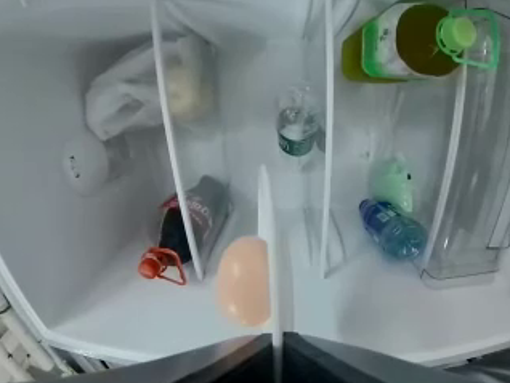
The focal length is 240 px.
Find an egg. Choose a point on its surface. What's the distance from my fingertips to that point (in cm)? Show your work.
Where the fingertips would meet: pixel (265, 337), depth ≈ 10.7 cm
Egg: pixel (241, 282), depth ≈ 14.0 cm
Ahead = object depth − fingertip depth = 14.0 − 10.7 = 3.3 cm
Right of the fingertips ≈ -1.6 cm
Down from the fingertips ≈ -1.8 cm
Distance = √(ahead² + right² + down²) = √(3.3² + (-1.6)² + (-1.8)²) = 4.1 cm
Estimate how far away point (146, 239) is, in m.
0.50
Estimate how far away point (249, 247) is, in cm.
14.5
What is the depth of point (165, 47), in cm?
30.8
